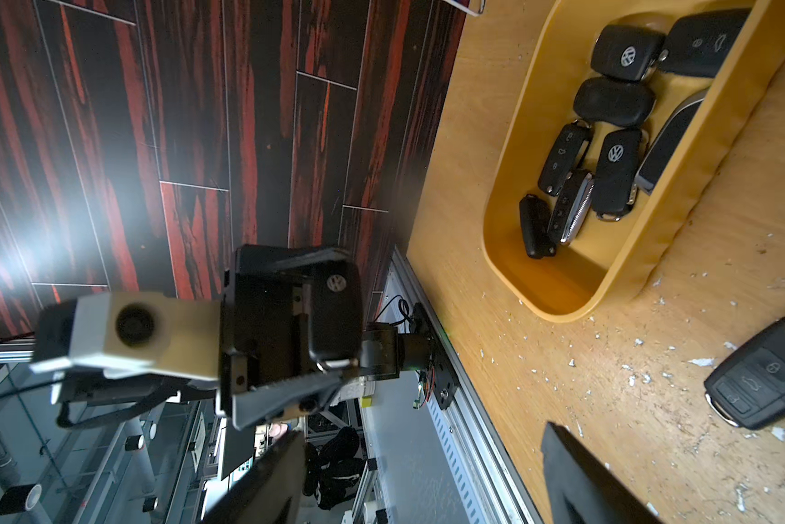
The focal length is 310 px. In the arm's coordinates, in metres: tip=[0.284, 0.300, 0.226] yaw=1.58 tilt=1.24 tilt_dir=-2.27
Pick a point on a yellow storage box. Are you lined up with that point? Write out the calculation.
Yellow storage box: at (635, 265)
Going straight down, the gripper lands at: (736, 396)
Gap right in the picture ≈ -0.028 m
Gap up in the picture ≈ 0.075 m
Picture right, in the arm's axes = (cos(yaw), sin(yaw)) = (cos(1.58), sin(1.58)) = (-0.009, 1.000)
Picture up, in the arm's axes = (-sin(yaw), cos(yaw)) = (-1.000, -0.009)
Move = gap right × picture right + gap up × picture up = -0.028 × (-0.009, 1.000) + 0.075 × (-1.000, -0.009) = (-0.075, -0.029) m
Goal = tip + move = (0.284, 0.300) + (-0.075, -0.029) = (0.209, 0.271) m
Length of the move = √((-0.075)² + (-0.029)²) = 0.080 m
Lined up (within 0.02 m)? 0.080 ≥ 0.02, so no
